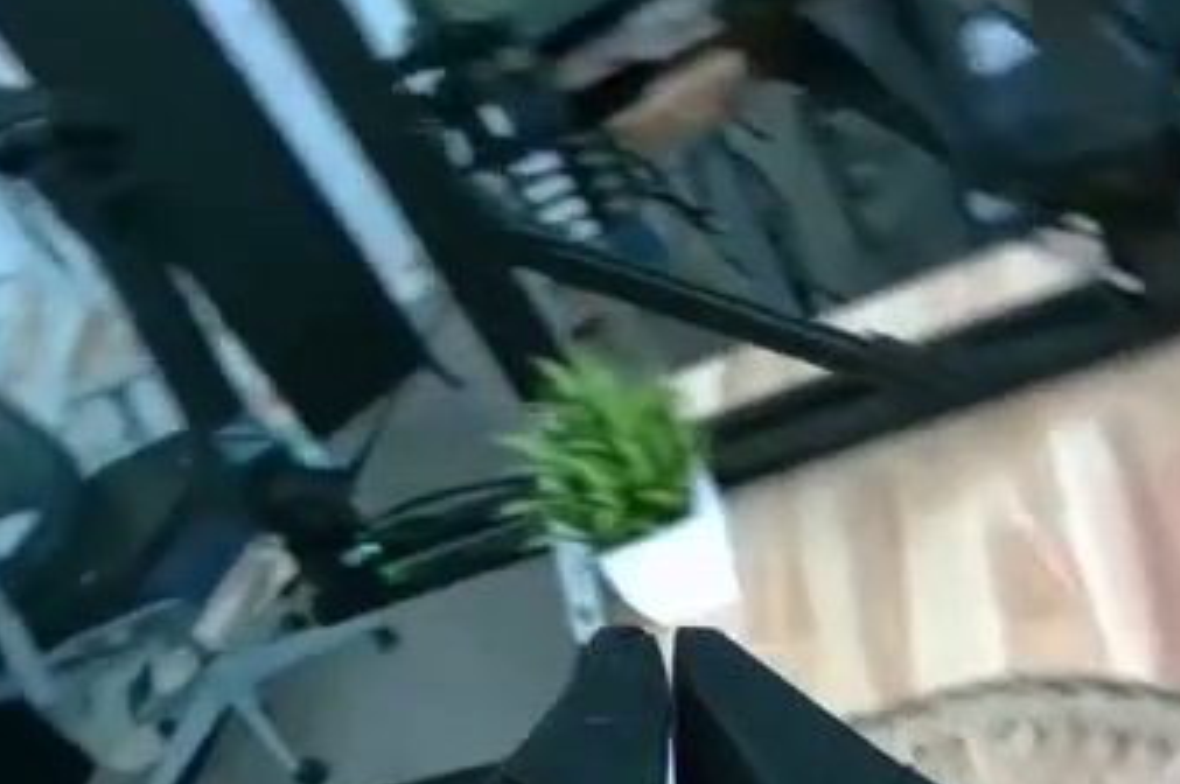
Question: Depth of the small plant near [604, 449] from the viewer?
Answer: 0.609 m

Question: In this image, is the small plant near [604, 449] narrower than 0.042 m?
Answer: no

